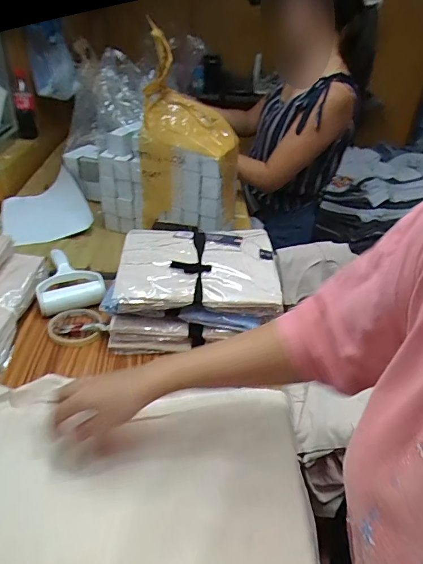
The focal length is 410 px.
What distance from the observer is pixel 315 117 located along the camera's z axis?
3.172 ft

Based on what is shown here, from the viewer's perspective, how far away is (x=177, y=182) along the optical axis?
0.826 meters

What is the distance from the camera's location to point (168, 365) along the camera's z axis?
44.9 centimetres

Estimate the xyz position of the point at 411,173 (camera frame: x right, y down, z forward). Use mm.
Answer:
(904, -488, 1831)

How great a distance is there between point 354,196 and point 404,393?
4.995 feet

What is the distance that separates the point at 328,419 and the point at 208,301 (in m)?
0.420

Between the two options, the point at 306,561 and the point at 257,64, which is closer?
the point at 306,561

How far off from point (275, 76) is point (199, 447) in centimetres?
211.8

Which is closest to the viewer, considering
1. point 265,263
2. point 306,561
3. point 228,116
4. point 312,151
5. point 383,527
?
point 383,527

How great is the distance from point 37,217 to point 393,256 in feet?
3.025

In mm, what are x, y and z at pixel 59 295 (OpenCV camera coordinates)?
(-266, 24, 709)

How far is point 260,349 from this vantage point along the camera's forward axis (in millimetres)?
446

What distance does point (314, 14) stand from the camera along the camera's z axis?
108.9cm

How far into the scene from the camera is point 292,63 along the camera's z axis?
112.0 centimetres

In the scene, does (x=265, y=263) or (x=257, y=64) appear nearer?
(x=265, y=263)

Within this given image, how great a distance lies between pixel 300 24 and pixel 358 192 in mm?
769

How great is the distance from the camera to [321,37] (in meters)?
1.163

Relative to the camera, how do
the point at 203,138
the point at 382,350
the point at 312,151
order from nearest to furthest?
the point at 382,350 → the point at 203,138 → the point at 312,151

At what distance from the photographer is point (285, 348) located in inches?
17.21

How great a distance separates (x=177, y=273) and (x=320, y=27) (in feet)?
3.068

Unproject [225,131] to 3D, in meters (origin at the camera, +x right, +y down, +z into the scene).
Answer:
(0.028, -0.308, 0.831)

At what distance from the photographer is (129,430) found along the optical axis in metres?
0.526

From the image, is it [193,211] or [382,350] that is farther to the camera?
[193,211]
